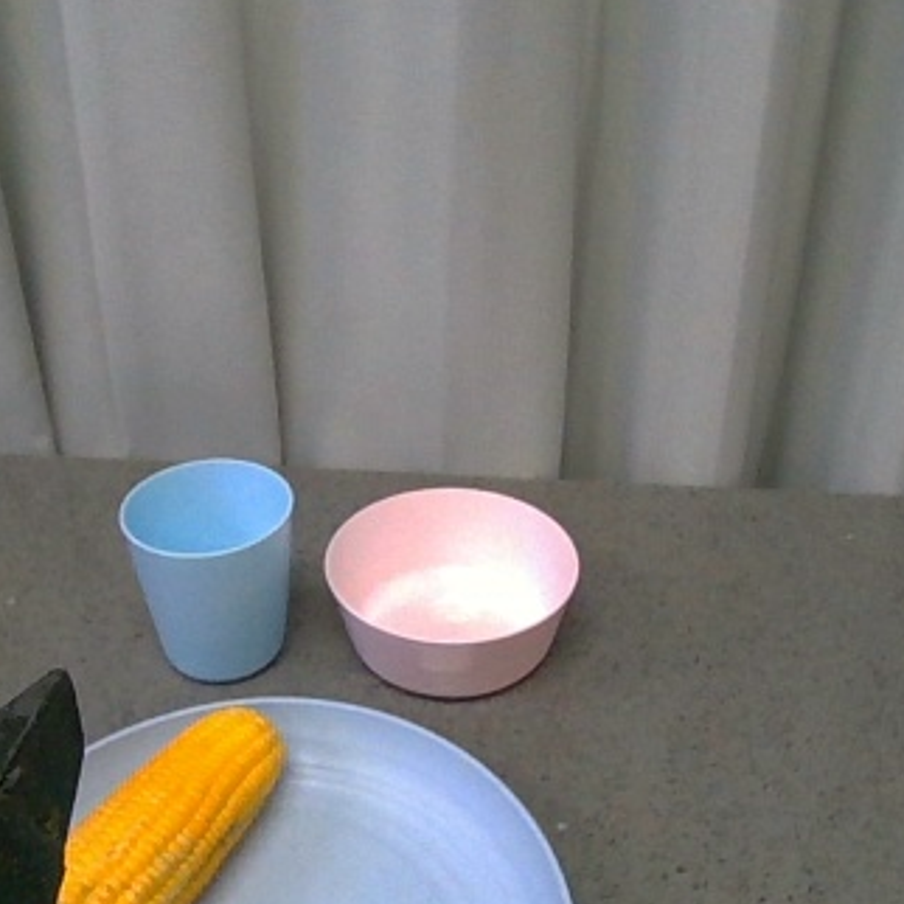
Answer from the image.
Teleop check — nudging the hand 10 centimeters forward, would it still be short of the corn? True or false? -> True
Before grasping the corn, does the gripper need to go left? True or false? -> True
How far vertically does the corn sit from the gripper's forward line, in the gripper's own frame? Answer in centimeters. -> Down: 24.1 centimeters
